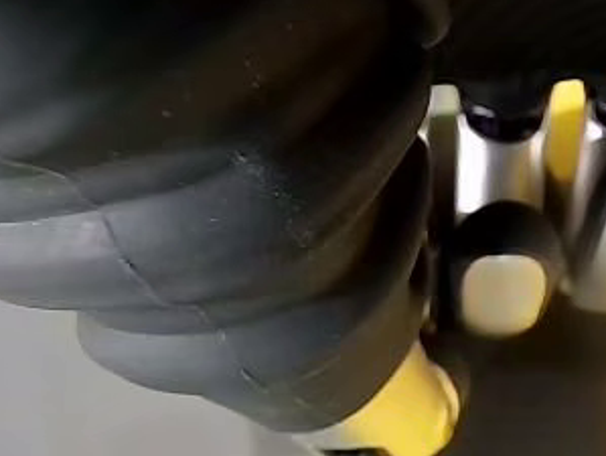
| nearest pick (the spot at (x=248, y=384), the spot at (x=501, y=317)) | The spot at (x=248, y=384) |
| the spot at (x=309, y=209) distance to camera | 0.057 m |
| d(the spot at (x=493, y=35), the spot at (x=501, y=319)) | 0.051 m |
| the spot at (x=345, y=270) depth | 0.067 m |
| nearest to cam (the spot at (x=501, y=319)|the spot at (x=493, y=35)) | The spot at (x=493, y=35) |
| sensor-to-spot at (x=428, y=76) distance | 0.066 m |
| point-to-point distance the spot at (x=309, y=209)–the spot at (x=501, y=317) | 0.062 m |
